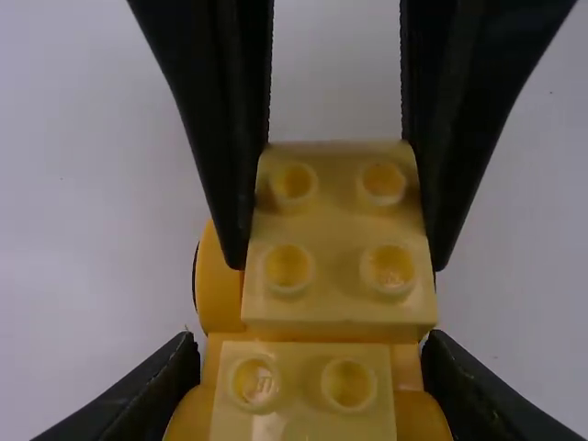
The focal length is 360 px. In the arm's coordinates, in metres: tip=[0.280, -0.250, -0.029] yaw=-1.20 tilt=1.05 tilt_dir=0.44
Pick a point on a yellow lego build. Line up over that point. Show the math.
Yellow lego build: pixel (299, 425)
Going straight down, the gripper lands at: (303, 354)
Gap right in the picture ~ 0.003 m
Gap up in the picture ~ -0.019 m
Picture right, in the arm's axes = (cos(yaw), sin(yaw)) = (cos(-1.20), sin(-1.20)) = (0.362, -0.932)
Picture up, in the arm's axes = (-sin(yaw), cos(yaw)) = (0.932, 0.362)
Move = gap right * picture right + gap up * picture up = 0.003 * (0.362, -0.932) + (-0.019) * (0.932, 0.362) = (-0.017, -0.010) m
Target = tip + move = (0.280, -0.250) + (-0.017, -0.010) = (0.263, -0.260) m
Length of the move = sqrt((-0.017)**2 + (-0.010)**2) = 0.01972 m
Lined up to begin with (within 0.02 m)? 0.01972 < 0.02, so yes
